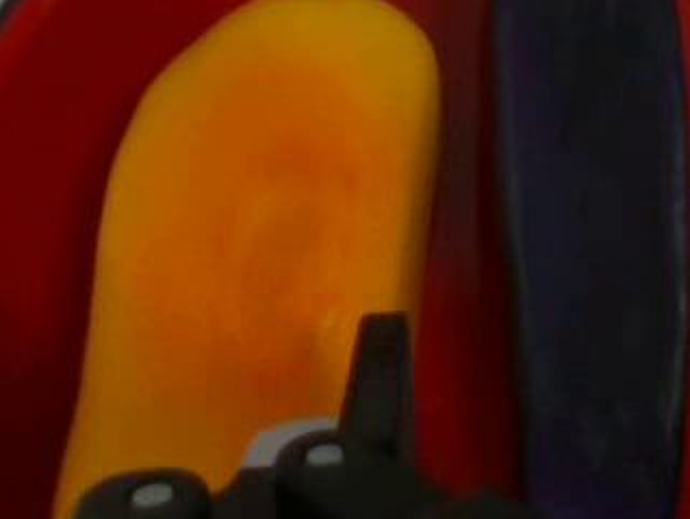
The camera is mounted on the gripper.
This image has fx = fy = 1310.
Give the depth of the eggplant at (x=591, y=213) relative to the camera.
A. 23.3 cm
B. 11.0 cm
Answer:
A. 23.3 cm
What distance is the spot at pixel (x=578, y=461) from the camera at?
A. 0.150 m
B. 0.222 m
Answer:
B. 0.222 m
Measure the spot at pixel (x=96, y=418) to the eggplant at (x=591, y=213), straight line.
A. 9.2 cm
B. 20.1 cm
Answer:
A. 9.2 cm
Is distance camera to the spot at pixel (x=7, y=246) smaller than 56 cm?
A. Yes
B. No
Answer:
A. Yes
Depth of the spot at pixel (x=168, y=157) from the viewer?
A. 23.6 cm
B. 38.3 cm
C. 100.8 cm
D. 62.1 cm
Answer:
A. 23.6 cm
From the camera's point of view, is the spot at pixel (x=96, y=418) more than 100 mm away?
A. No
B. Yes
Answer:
B. Yes
